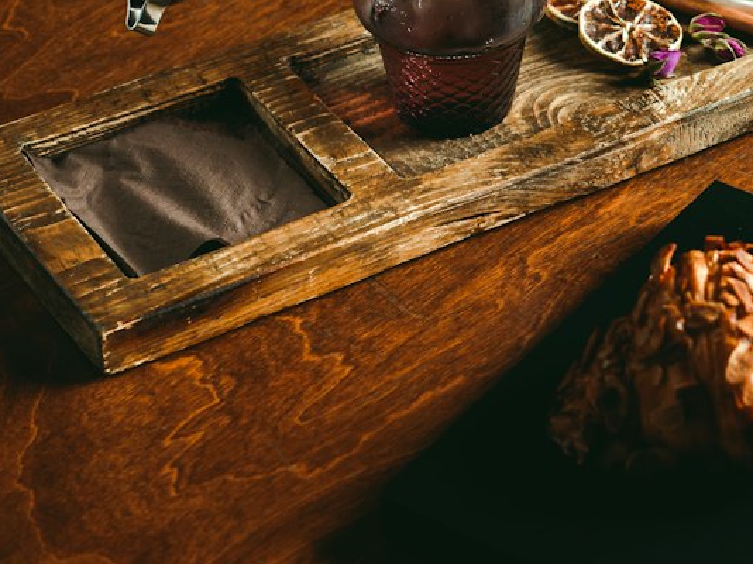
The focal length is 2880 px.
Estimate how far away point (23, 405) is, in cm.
99.0
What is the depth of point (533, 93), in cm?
112.2
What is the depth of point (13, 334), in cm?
101.9
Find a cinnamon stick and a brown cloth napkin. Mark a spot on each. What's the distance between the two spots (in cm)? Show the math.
Cinnamon stick: pixel (715, 7), depth ~ 115.4 cm
Brown cloth napkin: pixel (182, 184), depth ~ 108.3 cm
Difference in the image plane ~ 21.4 cm
Depth difference = 115.4 - 108.3 = 7.1 cm
Distance = sqrt(difference in the image plane**2 + depth difference**2) = sqrt(21.4**2 + 7.1**2) = 22.5 cm
